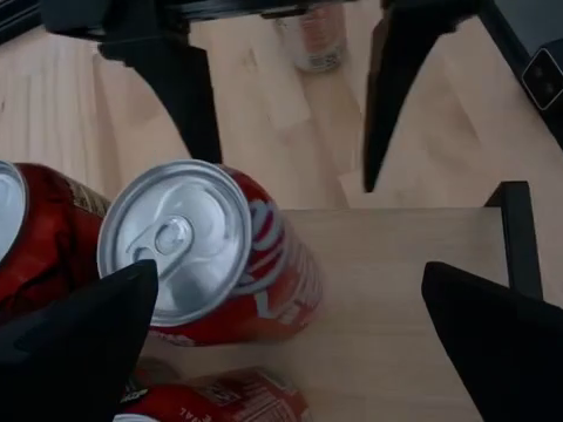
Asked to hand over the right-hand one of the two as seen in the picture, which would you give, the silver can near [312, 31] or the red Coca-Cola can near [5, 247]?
The silver can
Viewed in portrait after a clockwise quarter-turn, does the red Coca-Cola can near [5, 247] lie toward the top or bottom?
Top
